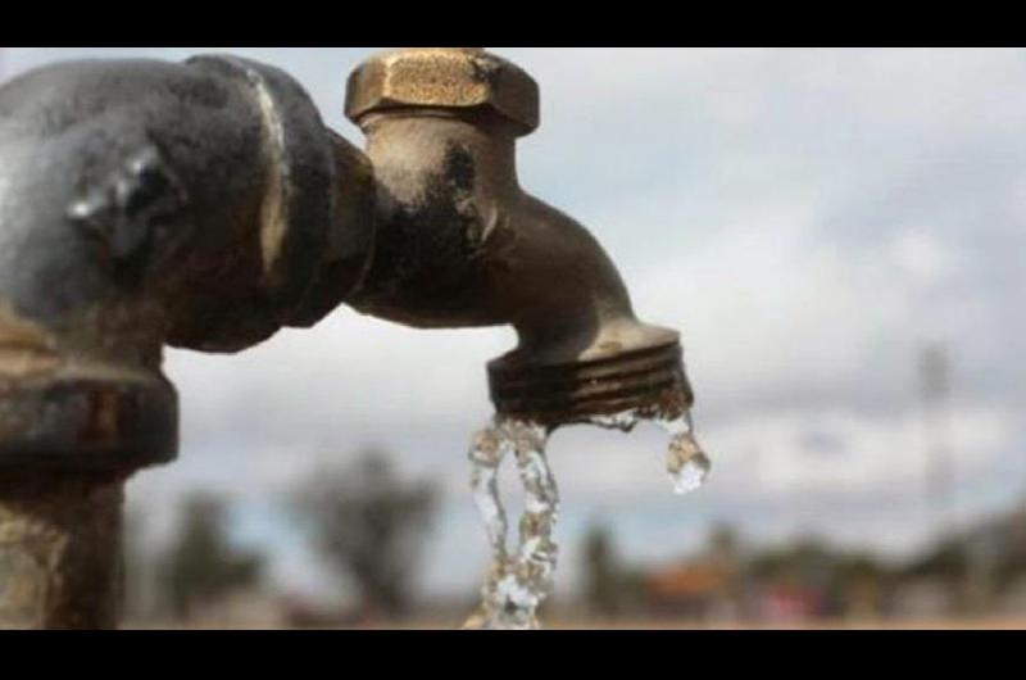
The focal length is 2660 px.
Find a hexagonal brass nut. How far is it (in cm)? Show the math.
Location: (443, 84)
Opposite edges: (350, 78), (538, 89)
Size in the image = √((538 - 350)² + (89 - 78)²) = 188 px
Physical size ≈ 2.6 cm
Distance from the camera = focal length · physical size / size in the image = 2660 · 2.6 / 188 = 36.8 cm
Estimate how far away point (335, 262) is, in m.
0.331
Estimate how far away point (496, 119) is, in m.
0.373
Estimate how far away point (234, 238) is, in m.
0.311
